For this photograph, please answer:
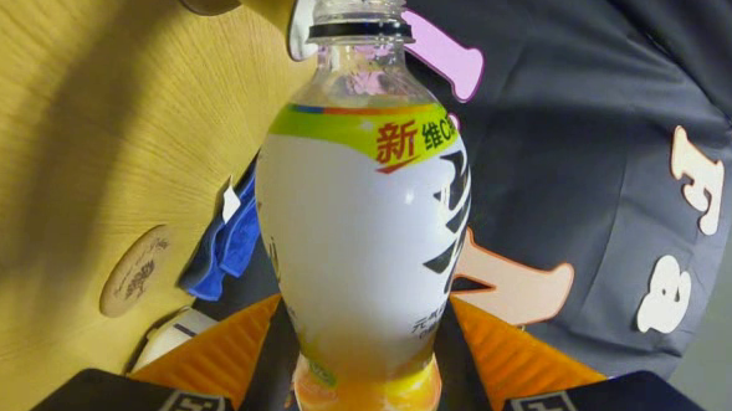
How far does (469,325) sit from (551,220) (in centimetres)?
77.1

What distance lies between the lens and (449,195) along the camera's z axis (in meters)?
0.102

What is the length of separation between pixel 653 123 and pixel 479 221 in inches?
23.37

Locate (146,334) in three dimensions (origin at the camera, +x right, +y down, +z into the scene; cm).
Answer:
(-26.9, 20.0, 42.4)

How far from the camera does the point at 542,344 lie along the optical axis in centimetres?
11.0

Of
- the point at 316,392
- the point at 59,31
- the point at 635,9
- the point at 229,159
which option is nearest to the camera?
the point at 59,31

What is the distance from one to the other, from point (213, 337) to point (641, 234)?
3.296ft

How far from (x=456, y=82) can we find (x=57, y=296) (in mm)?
809

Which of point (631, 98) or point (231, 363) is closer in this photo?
point (231, 363)

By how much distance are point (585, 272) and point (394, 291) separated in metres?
0.863

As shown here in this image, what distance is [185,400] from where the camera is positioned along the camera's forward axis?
0.077m

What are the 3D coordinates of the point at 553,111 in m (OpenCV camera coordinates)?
(0.431, -0.227, 0.812)

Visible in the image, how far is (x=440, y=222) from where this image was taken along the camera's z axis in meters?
0.103

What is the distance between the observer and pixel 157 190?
250mm

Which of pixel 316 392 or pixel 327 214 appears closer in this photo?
pixel 327 214

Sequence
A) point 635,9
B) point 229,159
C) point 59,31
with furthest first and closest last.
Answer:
point 635,9
point 229,159
point 59,31

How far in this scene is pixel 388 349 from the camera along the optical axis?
0.119 meters

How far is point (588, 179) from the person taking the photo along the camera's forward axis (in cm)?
81.4

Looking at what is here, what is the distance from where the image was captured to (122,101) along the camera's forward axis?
15.2cm

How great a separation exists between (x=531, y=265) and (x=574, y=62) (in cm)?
55.8

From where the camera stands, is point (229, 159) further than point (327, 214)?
Yes

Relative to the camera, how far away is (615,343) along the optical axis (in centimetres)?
82.0

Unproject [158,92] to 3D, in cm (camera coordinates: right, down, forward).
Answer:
(-10.9, -6.1, 17.9)
